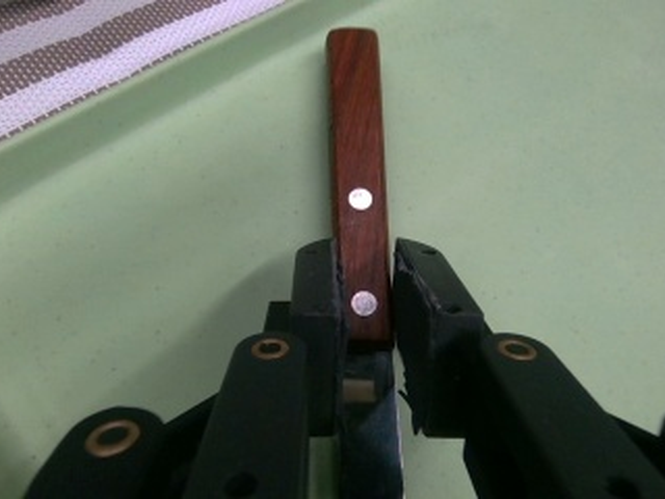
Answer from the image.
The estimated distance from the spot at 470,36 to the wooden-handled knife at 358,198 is 104 mm.
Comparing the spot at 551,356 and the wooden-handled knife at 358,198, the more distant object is the wooden-handled knife at 358,198.
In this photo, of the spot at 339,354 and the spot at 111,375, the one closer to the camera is the spot at 339,354.
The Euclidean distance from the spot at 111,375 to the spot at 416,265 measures 73 mm.
